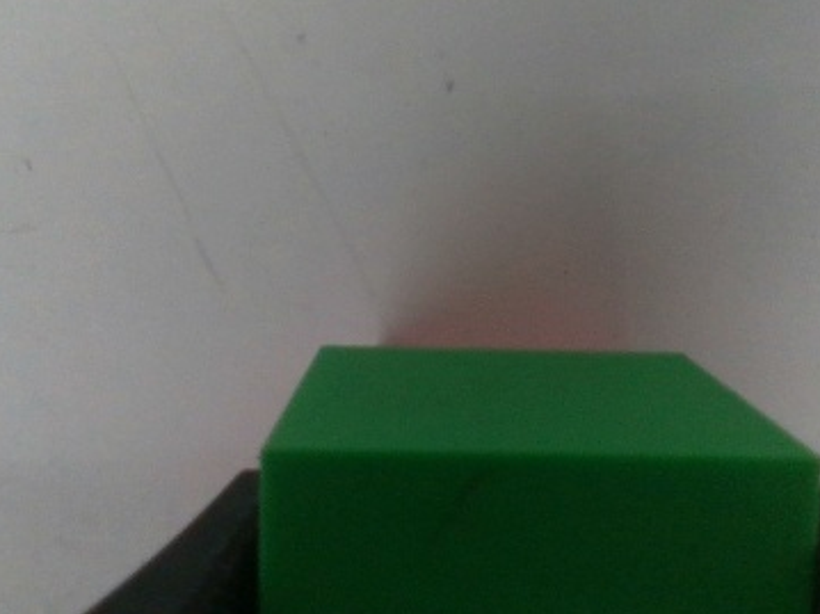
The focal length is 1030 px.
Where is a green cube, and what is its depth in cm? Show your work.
Pixel: (542, 510)
Edges: (261, 521), (816, 521)
Span in pixels = 816 − 261 = 555 px
True span ≈ 5.2 cm
Depth = focal length × true span ÷ span in pixels = 1030 × 5.2 ÷ 555 = 9.7 cm
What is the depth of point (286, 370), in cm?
19.8
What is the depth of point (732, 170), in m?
0.20
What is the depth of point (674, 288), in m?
0.20
